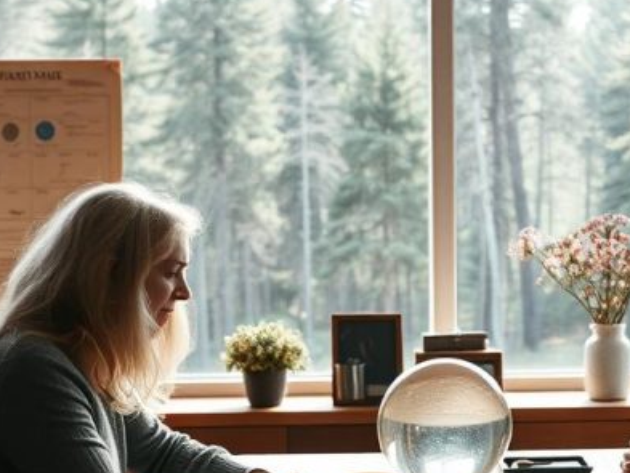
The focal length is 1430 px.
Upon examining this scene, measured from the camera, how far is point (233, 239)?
4.59 meters

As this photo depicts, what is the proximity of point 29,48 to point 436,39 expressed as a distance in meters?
1.26

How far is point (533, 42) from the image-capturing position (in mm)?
4531

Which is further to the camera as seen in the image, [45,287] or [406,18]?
[406,18]

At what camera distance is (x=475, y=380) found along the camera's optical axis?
203 centimetres

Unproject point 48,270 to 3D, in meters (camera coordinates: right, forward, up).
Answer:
(-0.42, 2.32, -0.05)

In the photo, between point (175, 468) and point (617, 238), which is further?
point (617, 238)

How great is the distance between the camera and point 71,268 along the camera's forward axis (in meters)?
2.30

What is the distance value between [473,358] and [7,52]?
1.76 meters

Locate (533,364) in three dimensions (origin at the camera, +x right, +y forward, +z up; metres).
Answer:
(0.70, 4.52, -0.41)

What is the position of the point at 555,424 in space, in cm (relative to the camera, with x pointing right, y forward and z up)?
(68, 396, -53)

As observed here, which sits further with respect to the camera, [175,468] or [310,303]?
[310,303]

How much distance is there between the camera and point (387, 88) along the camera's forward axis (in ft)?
15.0

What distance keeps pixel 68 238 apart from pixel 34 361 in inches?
10.1

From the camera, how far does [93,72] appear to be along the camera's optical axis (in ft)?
14.5

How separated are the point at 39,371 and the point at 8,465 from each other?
0.50 ft

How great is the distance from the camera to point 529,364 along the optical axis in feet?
14.8

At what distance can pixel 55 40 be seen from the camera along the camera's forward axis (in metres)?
4.58

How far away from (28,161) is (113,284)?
2.22m

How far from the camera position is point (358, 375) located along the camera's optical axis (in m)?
4.09

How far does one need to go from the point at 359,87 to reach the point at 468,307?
30.6 inches
